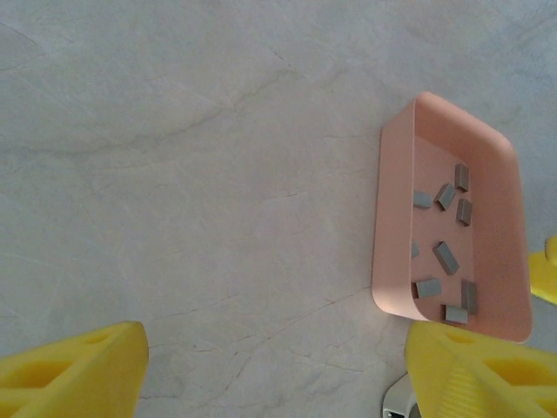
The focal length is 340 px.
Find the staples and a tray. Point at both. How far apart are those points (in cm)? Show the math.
Staples: at (446, 255), depth: about 29.6 cm
Tray: at (392, 219), depth: about 25.0 cm
Gap across the image: about 7.1 cm
Depth gap = 29.6 - 25.0 = 4.6 cm
Total distance = sqrt(gap across the image^2 + depth gap^2) = sqrt(7.1^2 + 4.6^2) = 8.5 cm
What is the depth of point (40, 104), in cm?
18.6
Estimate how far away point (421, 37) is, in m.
0.37
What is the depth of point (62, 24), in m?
0.20
